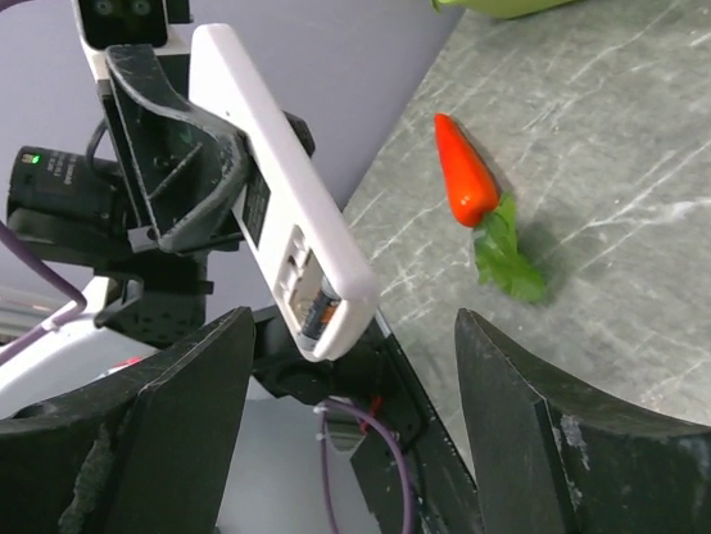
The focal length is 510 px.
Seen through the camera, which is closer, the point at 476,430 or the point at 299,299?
the point at 476,430

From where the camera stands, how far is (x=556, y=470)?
67mm

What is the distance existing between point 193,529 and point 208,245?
0.159m

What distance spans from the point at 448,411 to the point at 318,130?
40.7 centimetres

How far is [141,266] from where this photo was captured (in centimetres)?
34.4

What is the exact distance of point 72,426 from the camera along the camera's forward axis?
0.210 feet

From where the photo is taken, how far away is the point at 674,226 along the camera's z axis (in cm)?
33.8

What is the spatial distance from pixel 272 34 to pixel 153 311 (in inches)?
15.47

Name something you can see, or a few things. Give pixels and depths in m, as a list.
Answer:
- carrot [465, 173]: 0.478 m

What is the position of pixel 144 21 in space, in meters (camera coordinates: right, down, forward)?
(-0.111, -0.129, 0.264)

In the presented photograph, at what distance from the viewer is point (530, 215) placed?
0.445 metres

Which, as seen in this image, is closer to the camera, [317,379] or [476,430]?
[476,430]

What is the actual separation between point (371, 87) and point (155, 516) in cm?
64.8

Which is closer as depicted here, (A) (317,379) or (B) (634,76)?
(B) (634,76)

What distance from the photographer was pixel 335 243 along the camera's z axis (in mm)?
155

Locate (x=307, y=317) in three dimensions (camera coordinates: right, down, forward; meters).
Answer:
(-0.017, 0.018, 0.176)

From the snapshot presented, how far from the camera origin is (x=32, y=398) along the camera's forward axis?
42.6cm

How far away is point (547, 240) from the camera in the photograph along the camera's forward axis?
0.423 metres
